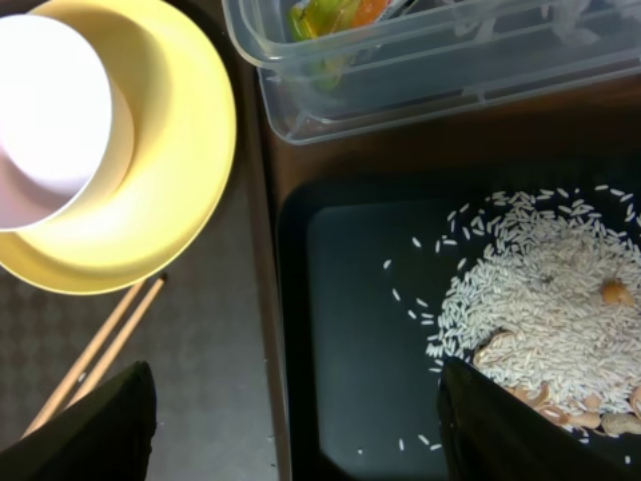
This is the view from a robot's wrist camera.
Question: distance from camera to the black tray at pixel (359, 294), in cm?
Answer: 24.6cm

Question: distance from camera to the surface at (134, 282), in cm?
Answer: 24.0cm

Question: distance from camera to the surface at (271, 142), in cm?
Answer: 25.6cm

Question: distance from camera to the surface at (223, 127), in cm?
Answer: 25.5cm

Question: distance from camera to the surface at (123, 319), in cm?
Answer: 25.7cm

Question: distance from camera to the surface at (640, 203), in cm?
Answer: 23.7cm

